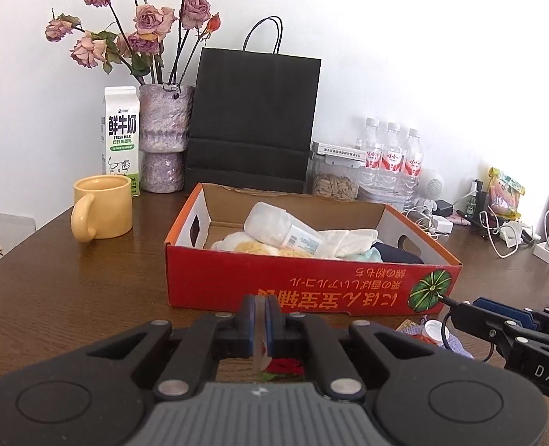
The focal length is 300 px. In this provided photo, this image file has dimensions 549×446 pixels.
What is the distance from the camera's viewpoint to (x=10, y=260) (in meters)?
0.278

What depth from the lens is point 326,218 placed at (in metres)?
0.497

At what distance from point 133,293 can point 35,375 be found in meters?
0.260

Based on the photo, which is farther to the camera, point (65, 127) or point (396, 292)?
point (65, 127)

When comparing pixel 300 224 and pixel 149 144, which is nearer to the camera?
pixel 300 224

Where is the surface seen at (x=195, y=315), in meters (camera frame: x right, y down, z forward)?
(-0.076, 0.090, 0.270)

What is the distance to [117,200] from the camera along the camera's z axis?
1.246 ft

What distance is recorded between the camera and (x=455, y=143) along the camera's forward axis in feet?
2.364

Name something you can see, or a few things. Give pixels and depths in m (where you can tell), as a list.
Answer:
- red cardboard box (302,281): 0.274 m
- milk carton (122,131): 0.511 m
- black paper bag (254,120): 0.576 m
- clear plastic bottle (282,228)
- thin clear wrapper (261,344)
- yellow mug (103,206): 0.365 m

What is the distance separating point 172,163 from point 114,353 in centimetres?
59.0

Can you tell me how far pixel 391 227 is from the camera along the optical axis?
1.545ft

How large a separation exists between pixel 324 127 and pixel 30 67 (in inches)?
34.78

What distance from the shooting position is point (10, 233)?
2.384ft

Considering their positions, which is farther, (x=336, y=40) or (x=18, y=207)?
(x=18, y=207)

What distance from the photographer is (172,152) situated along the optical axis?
588 mm

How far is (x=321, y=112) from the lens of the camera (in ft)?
2.232

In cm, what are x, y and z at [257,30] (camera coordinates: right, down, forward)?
(-3.5, -45.7, 59.1)

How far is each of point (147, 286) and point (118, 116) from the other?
14.84 inches
